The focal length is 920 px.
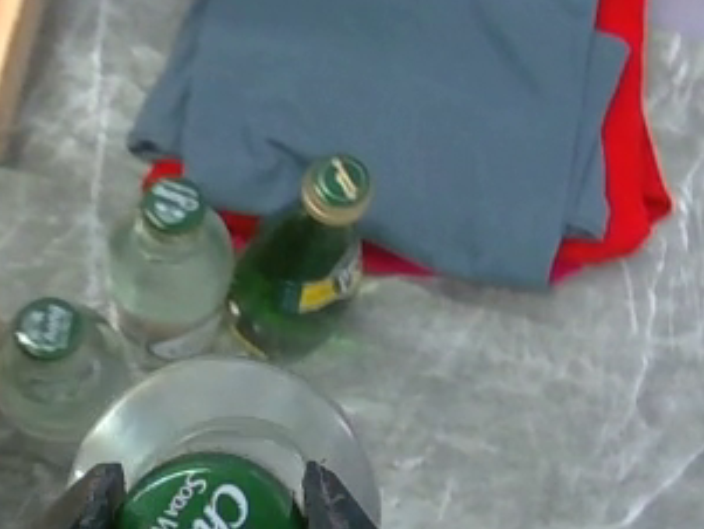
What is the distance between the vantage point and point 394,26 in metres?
0.583

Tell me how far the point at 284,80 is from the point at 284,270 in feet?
0.527

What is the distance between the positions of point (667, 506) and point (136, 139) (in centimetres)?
39.2

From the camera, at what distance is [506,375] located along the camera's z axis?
0.578 meters

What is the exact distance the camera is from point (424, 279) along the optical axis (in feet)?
1.934

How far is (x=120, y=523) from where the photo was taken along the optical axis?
12.5cm

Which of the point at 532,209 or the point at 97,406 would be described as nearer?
the point at 97,406

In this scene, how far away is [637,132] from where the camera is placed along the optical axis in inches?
24.27

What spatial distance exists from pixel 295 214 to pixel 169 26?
0.254 m

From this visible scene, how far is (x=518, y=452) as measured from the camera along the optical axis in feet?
1.844

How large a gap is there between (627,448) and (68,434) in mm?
347

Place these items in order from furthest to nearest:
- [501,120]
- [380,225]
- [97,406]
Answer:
[501,120]
[380,225]
[97,406]

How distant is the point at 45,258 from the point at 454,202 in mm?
246

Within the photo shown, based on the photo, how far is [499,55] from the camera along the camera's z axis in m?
0.600

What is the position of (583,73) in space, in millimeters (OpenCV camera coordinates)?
(142, -117, 609)

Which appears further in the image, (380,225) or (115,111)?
(115,111)

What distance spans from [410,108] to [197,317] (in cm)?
19.9

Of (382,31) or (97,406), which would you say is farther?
(382,31)

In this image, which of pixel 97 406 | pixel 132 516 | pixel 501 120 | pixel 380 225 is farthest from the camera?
pixel 501 120

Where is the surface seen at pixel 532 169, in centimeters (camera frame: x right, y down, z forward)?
(10.5, -5.5, 57.3)

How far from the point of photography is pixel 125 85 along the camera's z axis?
593 millimetres

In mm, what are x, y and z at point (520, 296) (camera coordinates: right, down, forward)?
(105, 21, 600)

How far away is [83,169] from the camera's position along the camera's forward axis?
566mm
